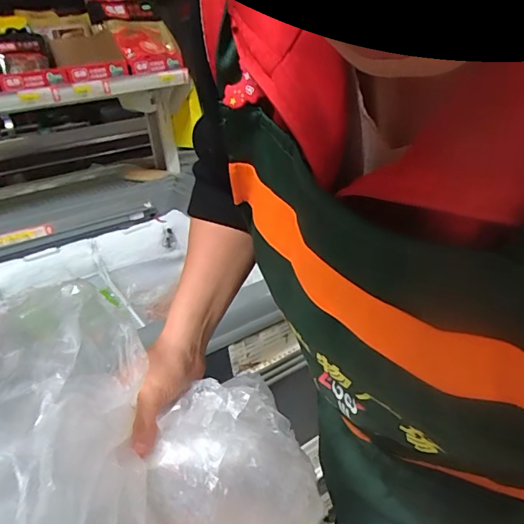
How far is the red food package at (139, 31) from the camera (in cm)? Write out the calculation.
Edges: (105, 23), (183, 65)
True size ≈ 24.8 cm
Size in the image = √((183 - 105)² + (65 - 23)²) = 89 px
Focal length ≈ 430 px
Distance = focal length × true size / size in the image = 430 × 24.8 / 89 = 119.8 cm
